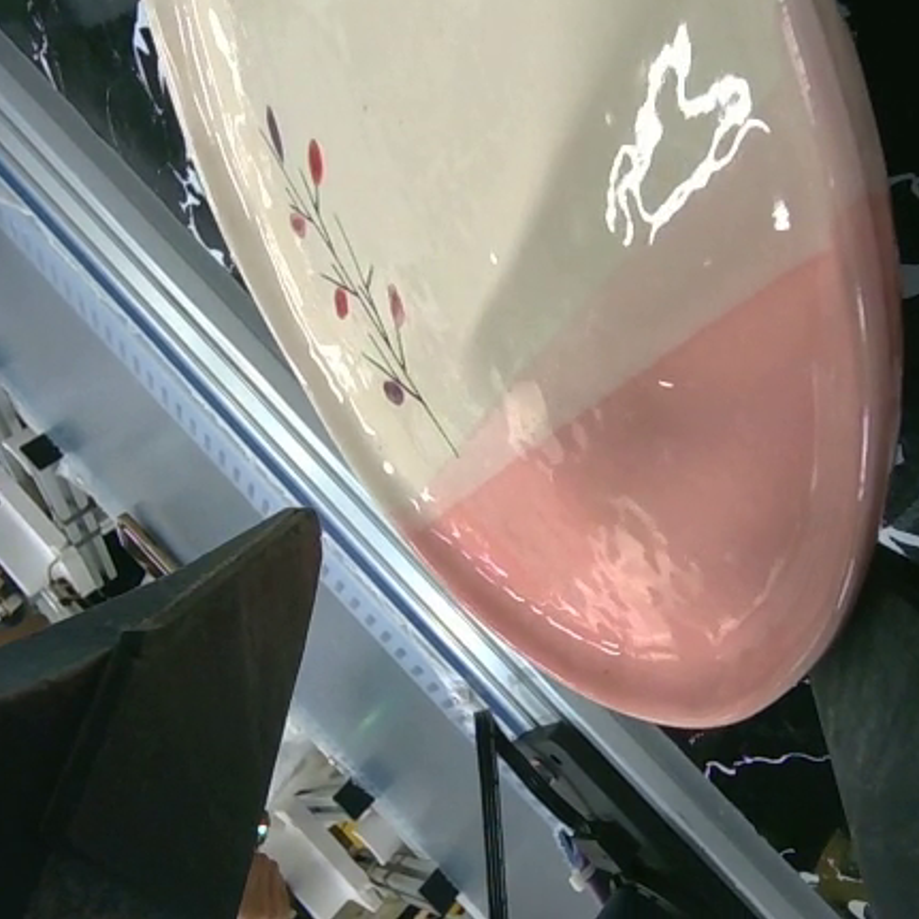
In the gripper's forward direction, the gap from the tips to the plate at x=538, y=158 measures four centimetres.
